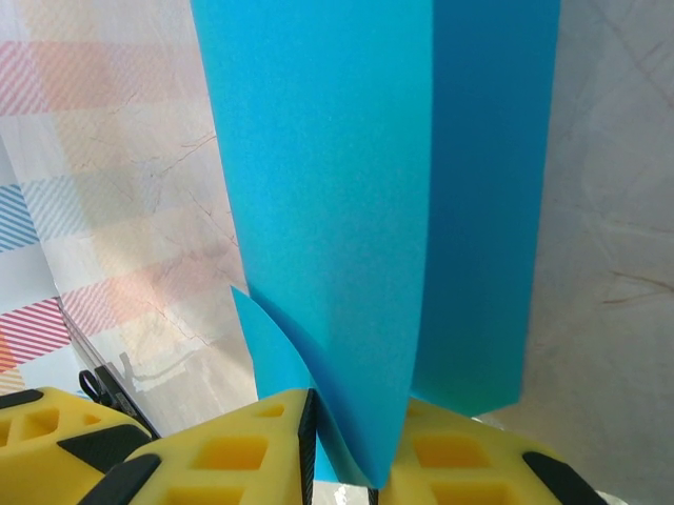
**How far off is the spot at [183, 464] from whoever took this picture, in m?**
0.061

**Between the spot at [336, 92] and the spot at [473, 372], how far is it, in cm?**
5.8

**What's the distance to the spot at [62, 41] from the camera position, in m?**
0.212

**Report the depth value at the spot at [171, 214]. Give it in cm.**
17.9

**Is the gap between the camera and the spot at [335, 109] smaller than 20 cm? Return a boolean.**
True

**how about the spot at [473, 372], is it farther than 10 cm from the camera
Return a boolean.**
False

